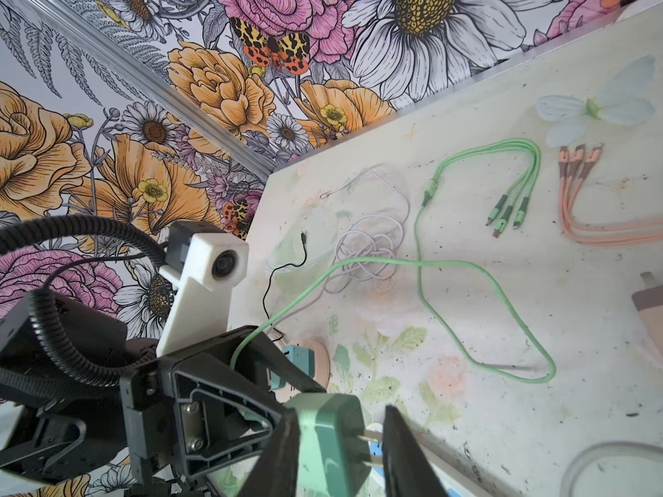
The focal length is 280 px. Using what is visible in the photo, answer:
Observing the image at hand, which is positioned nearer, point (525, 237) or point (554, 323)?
point (554, 323)

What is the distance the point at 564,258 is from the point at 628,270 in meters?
0.047

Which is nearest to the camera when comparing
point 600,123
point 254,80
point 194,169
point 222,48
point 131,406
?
point 131,406

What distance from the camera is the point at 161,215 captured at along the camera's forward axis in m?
0.752

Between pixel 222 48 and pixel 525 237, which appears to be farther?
pixel 222 48

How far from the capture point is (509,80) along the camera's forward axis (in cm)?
40.8

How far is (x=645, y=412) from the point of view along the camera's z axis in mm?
202

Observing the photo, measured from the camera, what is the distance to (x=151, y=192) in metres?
0.740

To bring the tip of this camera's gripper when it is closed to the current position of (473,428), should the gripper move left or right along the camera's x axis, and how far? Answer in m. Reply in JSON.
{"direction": "right", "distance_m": 0.142}

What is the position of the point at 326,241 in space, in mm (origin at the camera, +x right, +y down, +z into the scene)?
(-9, -11, 565)

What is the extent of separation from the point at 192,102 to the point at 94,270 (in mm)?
470

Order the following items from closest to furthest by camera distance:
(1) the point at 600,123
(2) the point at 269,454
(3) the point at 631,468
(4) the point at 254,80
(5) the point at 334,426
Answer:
(2) the point at 269,454, (5) the point at 334,426, (3) the point at 631,468, (1) the point at 600,123, (4) the point at 254,80

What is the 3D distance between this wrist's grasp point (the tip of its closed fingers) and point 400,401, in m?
0.284

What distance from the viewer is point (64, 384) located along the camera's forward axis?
188 millimetres

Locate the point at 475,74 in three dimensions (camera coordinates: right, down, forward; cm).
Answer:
(24.5, -27.3, 47.5)

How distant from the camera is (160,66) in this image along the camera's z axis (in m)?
0.713

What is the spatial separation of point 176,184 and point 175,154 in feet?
0.256

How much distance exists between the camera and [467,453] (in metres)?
0.268

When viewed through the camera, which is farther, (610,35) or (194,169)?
(194,169)

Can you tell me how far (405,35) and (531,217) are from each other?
34.7cm

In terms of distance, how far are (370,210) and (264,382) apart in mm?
361

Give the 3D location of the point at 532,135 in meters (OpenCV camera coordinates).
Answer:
(0.257, -0.134, 0.353)

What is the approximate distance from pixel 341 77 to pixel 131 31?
488 millimetres

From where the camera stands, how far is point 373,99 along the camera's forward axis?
1.954 feet

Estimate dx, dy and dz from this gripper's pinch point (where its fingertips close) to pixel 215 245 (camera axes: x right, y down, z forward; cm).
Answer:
(-7.7, -5.5, 8.7)

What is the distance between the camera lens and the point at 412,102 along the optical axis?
1.881ft

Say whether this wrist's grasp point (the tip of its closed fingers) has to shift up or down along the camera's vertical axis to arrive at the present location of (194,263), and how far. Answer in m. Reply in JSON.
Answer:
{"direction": "up", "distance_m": 0.045}
